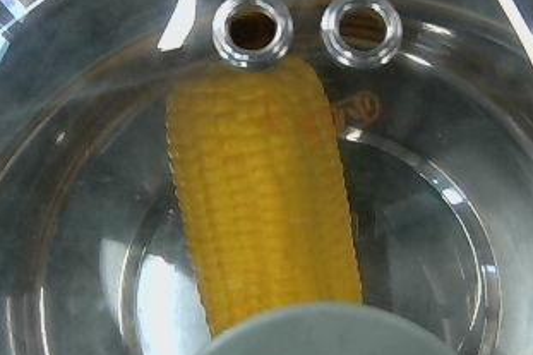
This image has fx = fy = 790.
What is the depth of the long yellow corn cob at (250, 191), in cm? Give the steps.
Real span ≈ 4.9 cm
Endpoints: (181, 206), (342, 172)
Apparent span = √((342 - 181)² + (206 - 172)²) = 165 px
Distance = focal length · real span / apparent span = 790 · 4.9 / 165 = 23.5 cm
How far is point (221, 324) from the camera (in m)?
0.240
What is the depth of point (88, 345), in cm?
26.0
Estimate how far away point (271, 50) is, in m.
0.208
